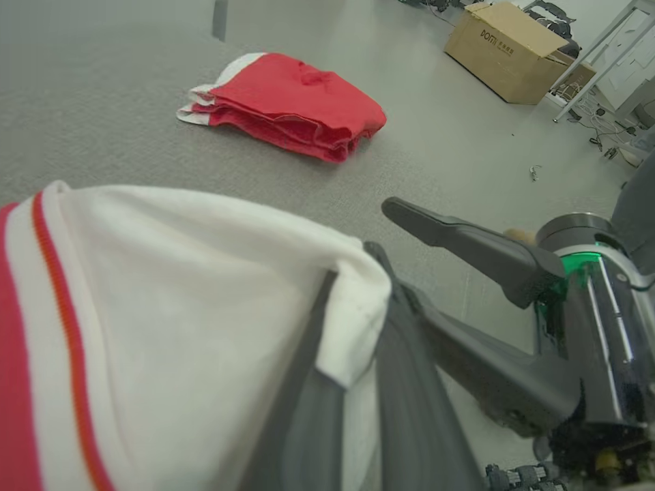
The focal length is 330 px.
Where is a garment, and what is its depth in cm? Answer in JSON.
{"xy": [290, 103], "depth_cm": 29.2}
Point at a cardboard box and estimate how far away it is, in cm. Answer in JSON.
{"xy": [503, 45], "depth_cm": 208.6}
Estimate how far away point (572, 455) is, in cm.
10.0
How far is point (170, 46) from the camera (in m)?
0.36
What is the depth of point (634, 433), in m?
0.09
